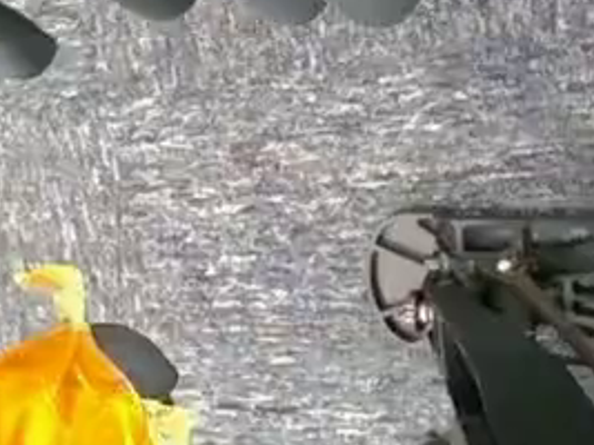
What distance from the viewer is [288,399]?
0.784 metres

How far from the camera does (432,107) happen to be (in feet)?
2.171

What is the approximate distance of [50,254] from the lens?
0.845m

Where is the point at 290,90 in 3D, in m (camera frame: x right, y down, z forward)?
(-0.007, -0.096, 0.701)

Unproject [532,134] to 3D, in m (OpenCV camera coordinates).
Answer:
(0.148, -0.056, 0.636)

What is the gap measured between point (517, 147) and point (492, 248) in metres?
0.067

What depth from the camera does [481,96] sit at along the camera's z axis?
0.643 meters

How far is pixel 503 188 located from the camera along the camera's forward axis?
2.153ft

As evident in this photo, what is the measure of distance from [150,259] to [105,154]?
3.77 inches

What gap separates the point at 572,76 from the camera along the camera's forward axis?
0.616 meters

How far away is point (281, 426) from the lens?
795 millimetres

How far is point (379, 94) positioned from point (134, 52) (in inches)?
7.97

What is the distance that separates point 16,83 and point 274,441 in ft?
1.239

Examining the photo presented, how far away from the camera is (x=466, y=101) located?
65.0cm

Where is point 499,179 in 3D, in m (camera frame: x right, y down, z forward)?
(0.132, -0.028, 0.655)

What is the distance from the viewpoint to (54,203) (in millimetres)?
827
